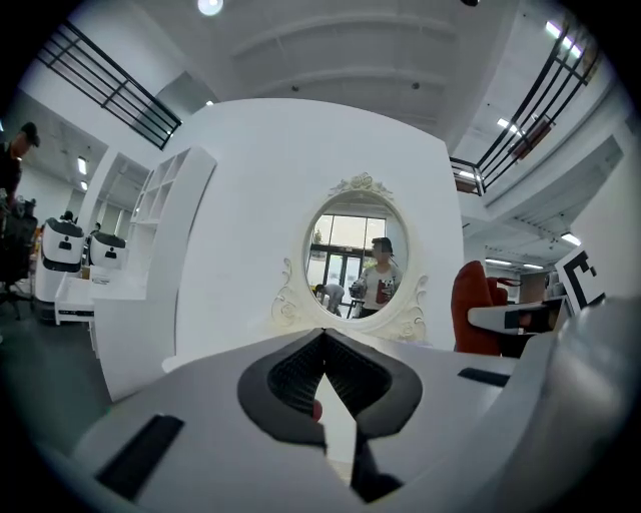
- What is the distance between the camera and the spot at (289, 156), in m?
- ~0.813 m.
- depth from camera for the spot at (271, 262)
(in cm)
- ~69.9 cm.
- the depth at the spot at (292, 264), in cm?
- ~65.6 cm.
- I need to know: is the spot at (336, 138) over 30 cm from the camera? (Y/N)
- Y.
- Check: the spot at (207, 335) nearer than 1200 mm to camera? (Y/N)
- Y.
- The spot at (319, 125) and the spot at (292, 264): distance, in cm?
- ~93.0 cm.
